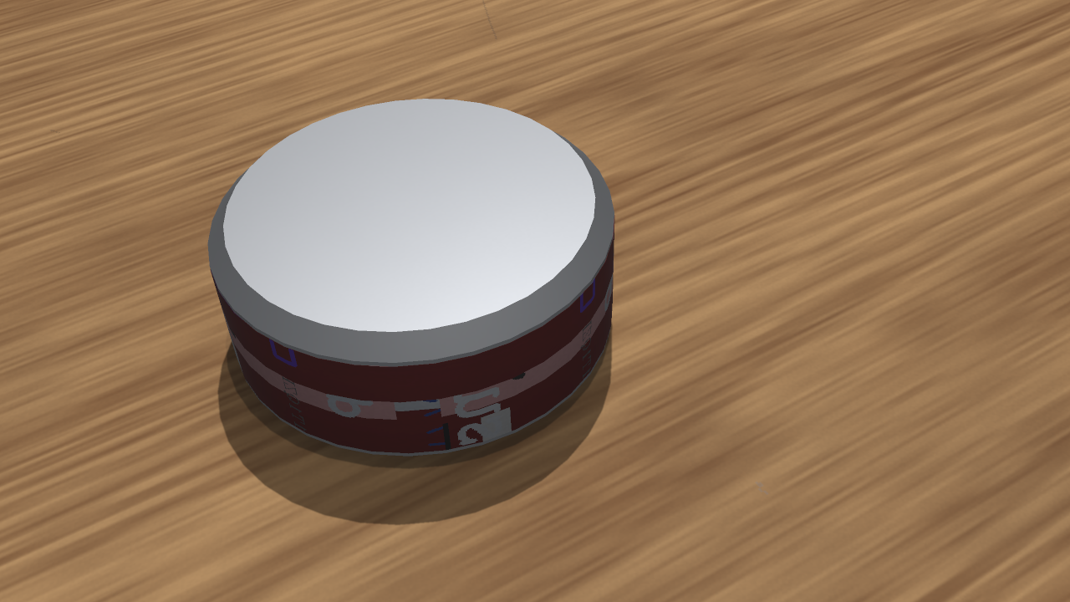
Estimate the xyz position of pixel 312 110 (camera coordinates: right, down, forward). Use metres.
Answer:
(-0.064, -0.054, 0.324)

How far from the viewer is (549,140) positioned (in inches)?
9.84

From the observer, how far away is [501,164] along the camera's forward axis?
9.60 inches

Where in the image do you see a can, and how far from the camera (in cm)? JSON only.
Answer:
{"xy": [416, 275], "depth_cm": 21.9}

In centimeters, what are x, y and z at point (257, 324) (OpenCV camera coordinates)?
(-5.3, 0.5, 21.5)

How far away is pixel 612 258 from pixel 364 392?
0.194ft

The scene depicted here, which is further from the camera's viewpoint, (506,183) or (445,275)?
(506,183)

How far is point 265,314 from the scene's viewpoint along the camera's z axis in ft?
0.703

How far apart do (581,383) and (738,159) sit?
0.095m

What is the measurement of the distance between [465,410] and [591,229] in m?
0.044

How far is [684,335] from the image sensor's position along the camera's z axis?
0.254 metres

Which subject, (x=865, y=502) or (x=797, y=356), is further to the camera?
(x=797, y=356)

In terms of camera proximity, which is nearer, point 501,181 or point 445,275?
point 445,275

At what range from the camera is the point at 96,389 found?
0.247 meters

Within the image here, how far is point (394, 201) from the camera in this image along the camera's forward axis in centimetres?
23.5

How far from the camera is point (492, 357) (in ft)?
0.696

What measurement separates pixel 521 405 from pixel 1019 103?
18.3cm

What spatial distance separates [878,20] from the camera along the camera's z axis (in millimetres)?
352
